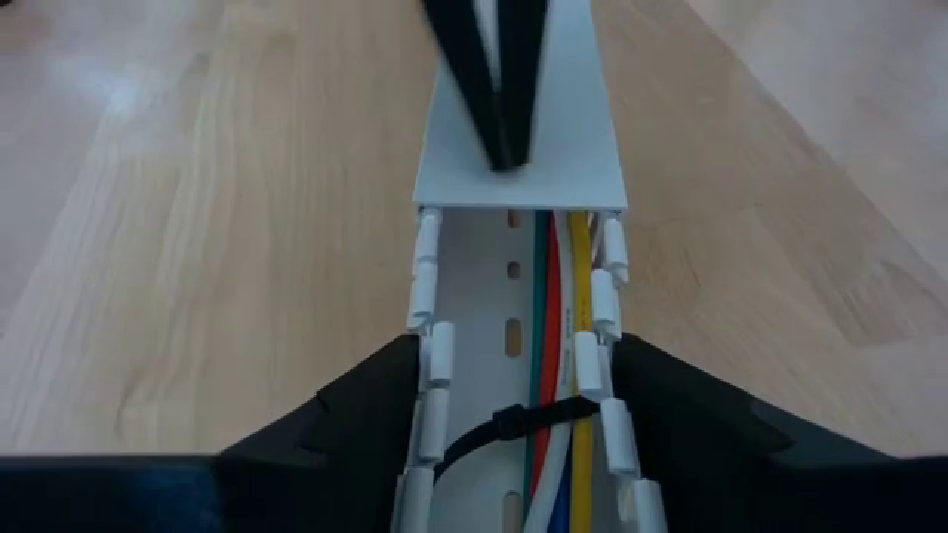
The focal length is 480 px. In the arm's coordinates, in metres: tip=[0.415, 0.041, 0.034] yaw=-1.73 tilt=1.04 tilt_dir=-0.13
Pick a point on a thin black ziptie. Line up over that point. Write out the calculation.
Thin black ziptie: at (517, 422)
Going straight down, the gripper lands at: (520, 396)
Gap right in the picture ~ -0.002 m
Gap up in the picture ~ -0.009 m
Picture right, in the arm's axes = (cos(yaw), sin(yaw)) = (cos(-1.73), sin(-1.73)) = (-0.159, -0.987)
Picture up, in the arm's axes = (-sin(yaw), cos(yaw)) = (0.987, -0.159)
Move = gap right * picture right + gap up * picture up = -0.002 * (-0.159, -0.987) + (-0.009) * (0.987, -0.159) = (-0.009, 0.003) m
New position = tip + move = (0.415, 0.041) + (-0.009, 0.003) = (0.406, 0.044) m
Length of the move = sqrt((-0.009)**2 + 0.003**2) = 0.009 m
Lined up before the move (within 0.02 m)? 0.009 < 0.02, so yes
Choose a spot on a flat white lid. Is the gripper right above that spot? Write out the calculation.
Flat white lid: at (573, 141)
Going straight down, the gripper lands at: (520, 396)
Gap right in the picture ~ 0.016 m
Gap up in the picture ~ 0.053 m
Picture right, in the arm's axes = (cos(yaw), sin(yaw)) = (cos(-1.73), sin(-1.73)) = (-0.159, -0.987)
Picture up, in the arm's axes = (-sin(yaw), cos(yaw)) = (0.987, -0.159)
Move = gap right * picture right + gap up * picture up = 0.016 * (-0.159, -0.987) + 0.053 * (0.987, -0.159) = (0.050, -0.024) m
New position = tip + move = (0.415, 0.041) + (0.050, -0.024) = (0.465, 0.017) m
Length of the move = sqrt(0.050**2 + (-0.024)**2) = 0.055 m
Lined up (within 0.02 m)? 0.055 >= 0.02, so no
